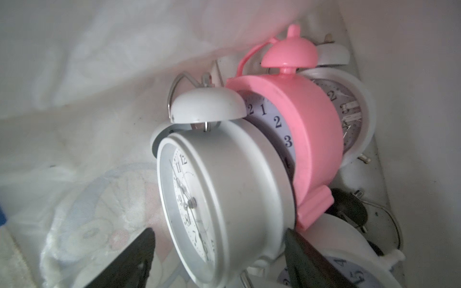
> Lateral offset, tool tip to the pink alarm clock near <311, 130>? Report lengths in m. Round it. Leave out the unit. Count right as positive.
+0.05
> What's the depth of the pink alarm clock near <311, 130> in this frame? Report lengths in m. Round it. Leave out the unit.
0.09
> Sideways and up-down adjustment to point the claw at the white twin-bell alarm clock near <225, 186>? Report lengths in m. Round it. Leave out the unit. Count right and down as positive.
+0.00, -0.03
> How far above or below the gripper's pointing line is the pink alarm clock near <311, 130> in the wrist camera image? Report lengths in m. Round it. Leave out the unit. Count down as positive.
-0.05
